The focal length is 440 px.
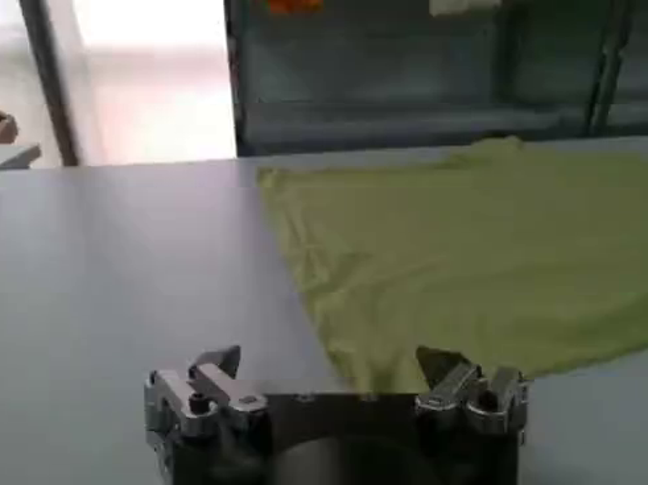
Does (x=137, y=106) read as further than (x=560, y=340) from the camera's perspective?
Yes

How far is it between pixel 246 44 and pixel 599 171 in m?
1.161

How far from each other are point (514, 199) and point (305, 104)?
42.55 inches

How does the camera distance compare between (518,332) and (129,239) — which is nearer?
(518,332)

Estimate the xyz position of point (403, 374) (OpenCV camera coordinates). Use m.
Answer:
(0.041, 0.070, 0.230)

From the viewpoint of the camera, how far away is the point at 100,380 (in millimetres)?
229

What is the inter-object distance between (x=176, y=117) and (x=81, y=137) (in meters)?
0.384

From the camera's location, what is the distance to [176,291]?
0.310m

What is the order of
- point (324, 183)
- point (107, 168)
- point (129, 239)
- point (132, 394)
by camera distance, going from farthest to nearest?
point (107, 168)
point (324, 183)
point (129, 239)
point (132, 394)

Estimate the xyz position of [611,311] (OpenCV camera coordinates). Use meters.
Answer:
(0.175, 0.042, 0.271)

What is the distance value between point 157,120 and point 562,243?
5.211 ft

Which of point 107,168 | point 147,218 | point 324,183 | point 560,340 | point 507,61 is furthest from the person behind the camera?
point 507,61

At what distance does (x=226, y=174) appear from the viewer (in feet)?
1.883

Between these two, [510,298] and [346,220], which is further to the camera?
[346,220]

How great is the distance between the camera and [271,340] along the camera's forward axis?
260mm

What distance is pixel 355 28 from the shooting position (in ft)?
4.675

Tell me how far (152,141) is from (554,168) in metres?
1.491

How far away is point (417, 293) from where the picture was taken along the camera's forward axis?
30.2cm

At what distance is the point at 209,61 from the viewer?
1.568 metres

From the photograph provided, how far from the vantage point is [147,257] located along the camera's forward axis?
359 millimetres

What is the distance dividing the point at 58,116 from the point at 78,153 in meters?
0.150

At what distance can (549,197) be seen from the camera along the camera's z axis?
1.570 feet

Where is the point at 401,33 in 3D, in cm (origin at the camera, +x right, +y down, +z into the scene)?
(25.5, -69.0, 145.4)
